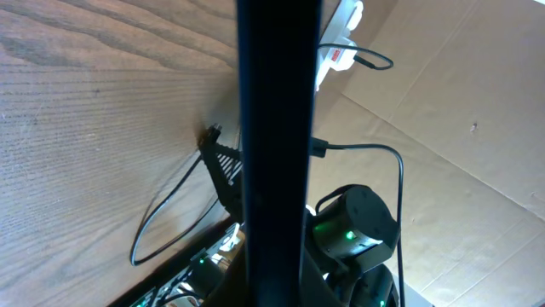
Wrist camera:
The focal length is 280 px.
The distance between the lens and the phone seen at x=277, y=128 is 5 cm.
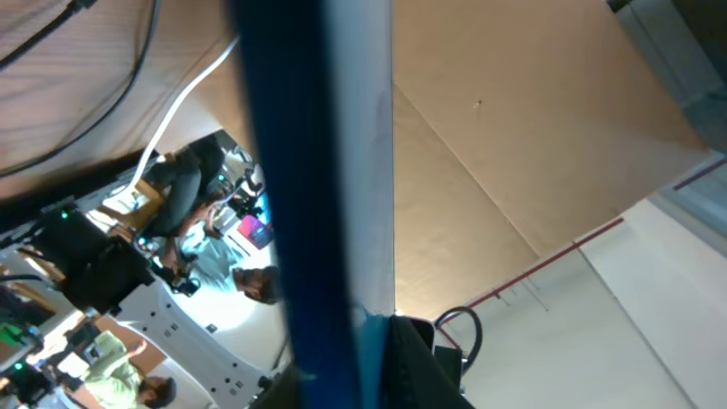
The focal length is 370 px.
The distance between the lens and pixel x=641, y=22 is 73 cm.
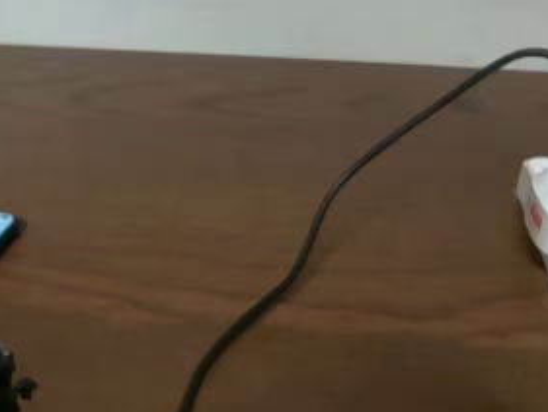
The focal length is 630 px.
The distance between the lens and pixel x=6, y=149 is 47 cm.
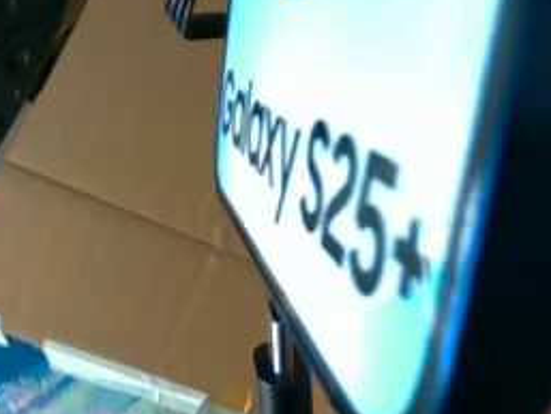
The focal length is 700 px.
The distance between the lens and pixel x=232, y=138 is 9 cm.
